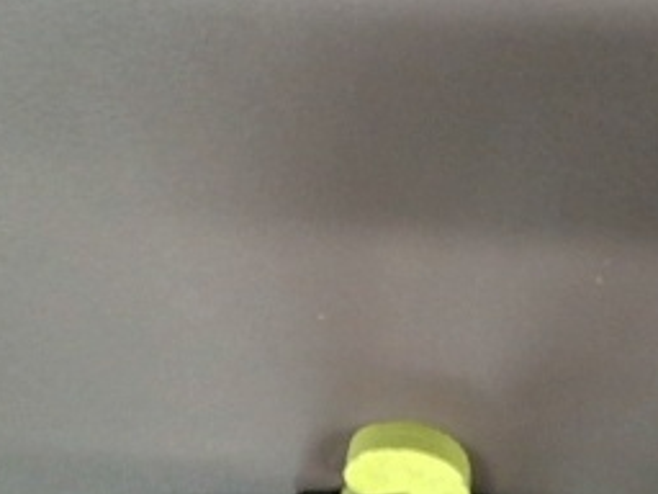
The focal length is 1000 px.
measured depth of point (x=29, y=135) (cm) = 14.3
point (x=240, y=456) observed depth (cm) = 15.9
point (x=253, y=129) distance from lens (cm) = 13.8
depth to point (x=417, y=243) (cm) = 14.1
depth at point (x=507, y=415) (cm) = 14.9
camera-to-point (x=147, y=1) distance (cm) = 13.3
range to point (x=533, y=400) (cm) = 14.8
